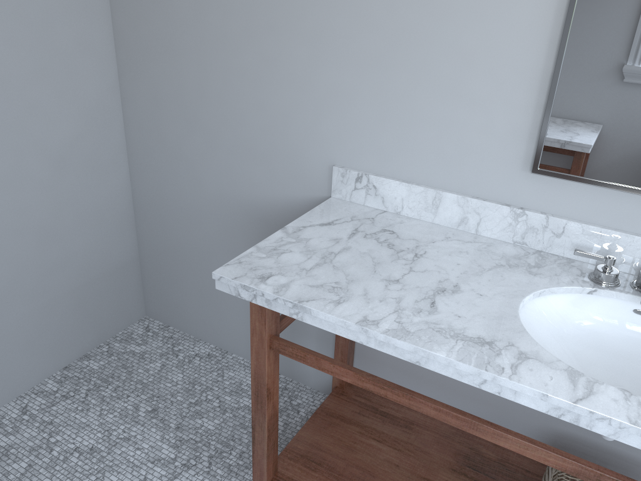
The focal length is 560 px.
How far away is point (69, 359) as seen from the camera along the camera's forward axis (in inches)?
93.4

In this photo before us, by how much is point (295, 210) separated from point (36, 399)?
127cm

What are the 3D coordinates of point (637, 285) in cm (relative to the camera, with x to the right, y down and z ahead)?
(81, 11, 141)

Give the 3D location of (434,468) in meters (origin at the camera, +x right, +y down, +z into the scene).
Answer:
(0.36, 0.72, 1.77)

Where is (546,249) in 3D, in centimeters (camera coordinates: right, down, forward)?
(64, 3, 158)

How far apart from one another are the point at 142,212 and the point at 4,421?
0.97 meters

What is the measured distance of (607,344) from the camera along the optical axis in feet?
4.62

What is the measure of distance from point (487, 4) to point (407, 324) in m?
0.86

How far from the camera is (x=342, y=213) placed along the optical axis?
1.77 m

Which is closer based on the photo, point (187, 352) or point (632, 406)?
point (632, 406)

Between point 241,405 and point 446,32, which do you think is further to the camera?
point 241,405

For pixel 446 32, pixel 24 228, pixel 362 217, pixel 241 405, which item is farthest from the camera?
pixel 241 405

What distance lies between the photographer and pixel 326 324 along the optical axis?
1.27 metres

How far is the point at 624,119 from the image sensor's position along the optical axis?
4.44ft

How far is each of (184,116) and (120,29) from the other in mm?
411

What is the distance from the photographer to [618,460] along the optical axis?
1.73 metres

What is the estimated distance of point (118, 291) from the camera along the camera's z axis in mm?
2518

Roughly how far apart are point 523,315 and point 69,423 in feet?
5.53

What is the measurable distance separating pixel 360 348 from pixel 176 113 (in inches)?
44.8

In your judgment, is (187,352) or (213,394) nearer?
(213,394)

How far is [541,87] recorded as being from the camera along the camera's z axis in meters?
1.45

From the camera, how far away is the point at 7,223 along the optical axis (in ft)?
6.44

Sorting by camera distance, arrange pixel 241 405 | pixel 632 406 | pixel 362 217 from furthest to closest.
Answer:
pixel 241 405
pixel 362 217
pixel 632 406
